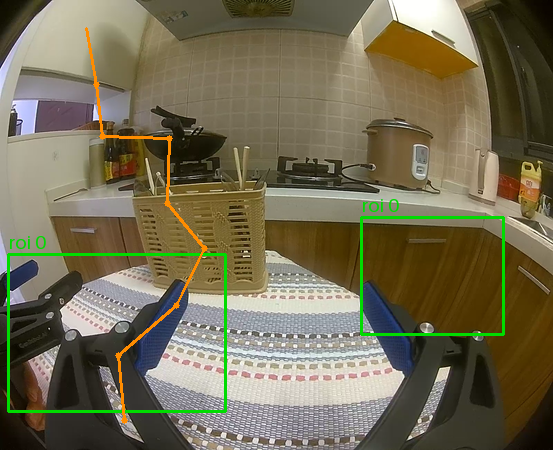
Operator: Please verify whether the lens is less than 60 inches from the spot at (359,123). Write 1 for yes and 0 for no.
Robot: 1
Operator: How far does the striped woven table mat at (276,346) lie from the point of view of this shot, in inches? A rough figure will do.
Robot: About 8 inches.
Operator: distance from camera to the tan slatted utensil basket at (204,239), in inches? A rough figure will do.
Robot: It's roughly 10 inches from the lens.
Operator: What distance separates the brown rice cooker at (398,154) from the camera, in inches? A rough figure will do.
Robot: It's 24 inches away.
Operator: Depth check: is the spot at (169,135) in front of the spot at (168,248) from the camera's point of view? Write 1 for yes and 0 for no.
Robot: 0
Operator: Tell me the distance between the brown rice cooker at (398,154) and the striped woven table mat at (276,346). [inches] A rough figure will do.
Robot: Roughly 27 inches in a straight line.
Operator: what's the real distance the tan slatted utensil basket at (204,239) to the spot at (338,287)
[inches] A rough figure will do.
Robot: Approximately 8 inches.
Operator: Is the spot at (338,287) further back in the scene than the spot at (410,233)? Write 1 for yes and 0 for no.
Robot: 0
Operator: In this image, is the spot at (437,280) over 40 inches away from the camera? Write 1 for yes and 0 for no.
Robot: 0
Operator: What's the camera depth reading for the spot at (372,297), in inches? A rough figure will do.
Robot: Close to 4 inches.
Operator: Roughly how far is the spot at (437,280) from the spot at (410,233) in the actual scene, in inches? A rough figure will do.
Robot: Looks like 9 inches.
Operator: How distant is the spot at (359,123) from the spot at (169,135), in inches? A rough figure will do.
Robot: Best guess: 33 inches.
